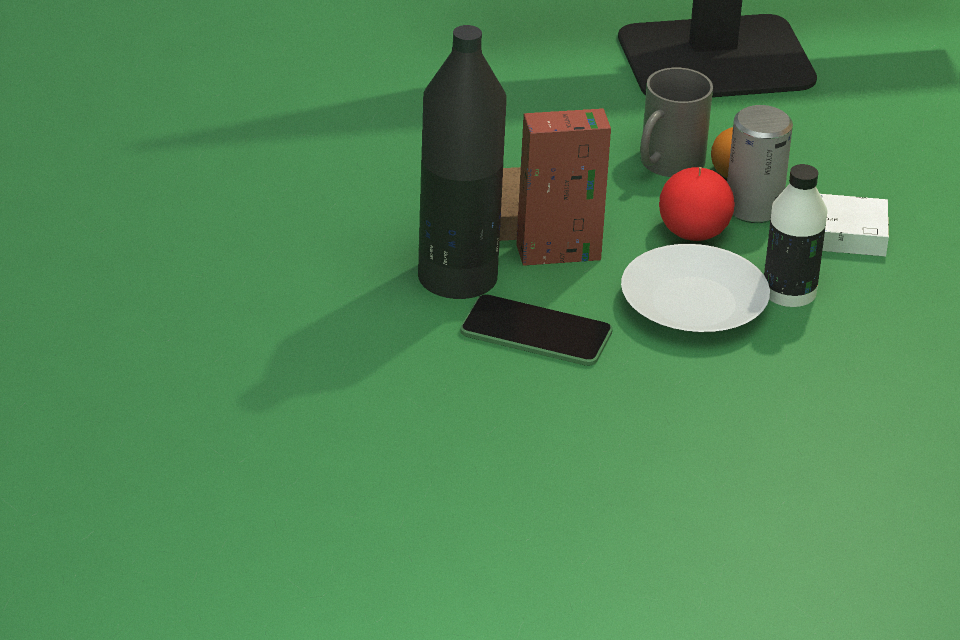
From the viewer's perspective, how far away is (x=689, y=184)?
3216 mm

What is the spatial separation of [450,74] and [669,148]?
412mm

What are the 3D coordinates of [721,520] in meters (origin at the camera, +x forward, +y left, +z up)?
(2.875, -0.240, -0.199)

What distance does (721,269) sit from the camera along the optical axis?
3197mm

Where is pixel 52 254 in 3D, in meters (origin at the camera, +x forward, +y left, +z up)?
(3.193, 0.471, 0.072)

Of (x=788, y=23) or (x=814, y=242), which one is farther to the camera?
(x=788, y=23)

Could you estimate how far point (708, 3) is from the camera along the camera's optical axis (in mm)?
3527

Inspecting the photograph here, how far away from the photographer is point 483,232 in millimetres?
3111

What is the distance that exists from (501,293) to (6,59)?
748 mm

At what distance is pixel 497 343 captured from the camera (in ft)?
10.137

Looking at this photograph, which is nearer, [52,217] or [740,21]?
[52,217]

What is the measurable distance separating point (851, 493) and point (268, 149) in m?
0.858

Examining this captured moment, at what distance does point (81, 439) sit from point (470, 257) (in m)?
0.474

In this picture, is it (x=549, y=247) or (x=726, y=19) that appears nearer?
(x=549, y=247)

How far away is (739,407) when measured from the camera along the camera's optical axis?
118.93 inches

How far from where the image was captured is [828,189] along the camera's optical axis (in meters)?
3.353

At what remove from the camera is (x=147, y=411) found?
2979 mm
